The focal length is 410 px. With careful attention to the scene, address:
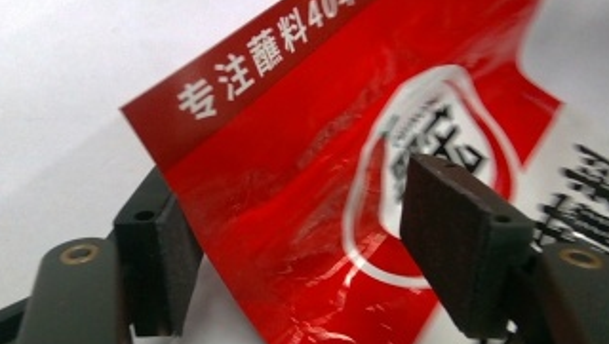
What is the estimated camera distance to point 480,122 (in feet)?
0.513

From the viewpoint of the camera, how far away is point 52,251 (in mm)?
67

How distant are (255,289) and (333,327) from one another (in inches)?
0.91

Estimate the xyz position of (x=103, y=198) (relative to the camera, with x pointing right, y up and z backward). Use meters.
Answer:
(-0.058, -0.008, -0.116)

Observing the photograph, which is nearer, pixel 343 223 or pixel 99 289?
pixel 99 289

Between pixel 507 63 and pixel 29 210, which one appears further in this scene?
pixel 507 63

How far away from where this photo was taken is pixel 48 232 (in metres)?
0.108

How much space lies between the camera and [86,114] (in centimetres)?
12.8

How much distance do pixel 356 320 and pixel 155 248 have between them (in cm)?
6.2

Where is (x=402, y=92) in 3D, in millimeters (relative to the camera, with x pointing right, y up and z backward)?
(35, 28, -152)

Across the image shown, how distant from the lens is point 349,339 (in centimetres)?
10.8

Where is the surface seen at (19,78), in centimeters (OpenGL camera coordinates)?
(-9.2, 3.0, -12.9)

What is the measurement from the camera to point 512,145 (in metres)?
0.154

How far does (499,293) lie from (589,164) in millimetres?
104

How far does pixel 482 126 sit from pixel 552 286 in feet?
0.333

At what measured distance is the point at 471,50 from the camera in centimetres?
17.0

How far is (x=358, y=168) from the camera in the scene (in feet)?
0.436

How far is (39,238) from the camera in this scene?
0.106m

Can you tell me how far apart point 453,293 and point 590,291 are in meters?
0.027

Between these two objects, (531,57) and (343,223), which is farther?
(531,57)

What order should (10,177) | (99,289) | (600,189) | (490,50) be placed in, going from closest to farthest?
(99,289)
(10,177)
(600,189)
(490,50)

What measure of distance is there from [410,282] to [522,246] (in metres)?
0.048

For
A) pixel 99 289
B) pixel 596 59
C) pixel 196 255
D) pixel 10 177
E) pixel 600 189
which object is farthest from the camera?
pixel 596 59
